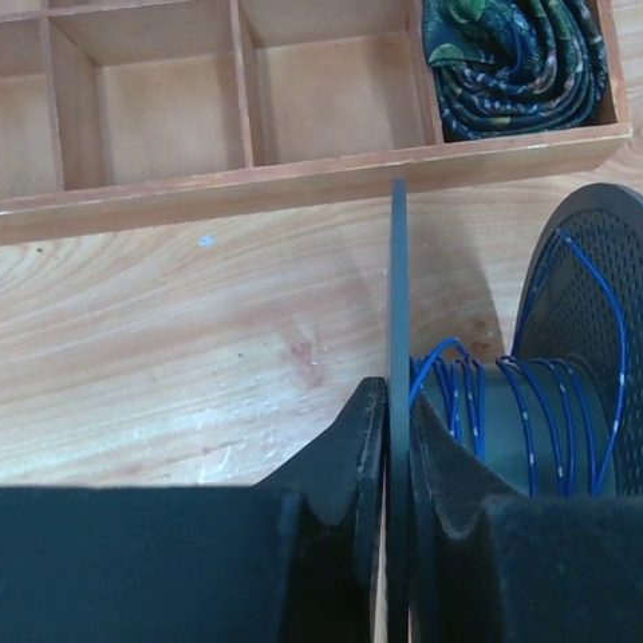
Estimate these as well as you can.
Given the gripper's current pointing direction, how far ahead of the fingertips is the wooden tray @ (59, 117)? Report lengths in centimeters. Roughly 15.1 centimeters ahead of the tips.
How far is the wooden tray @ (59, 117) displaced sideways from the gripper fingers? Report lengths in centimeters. Just about 15.3 centimeters to the left.
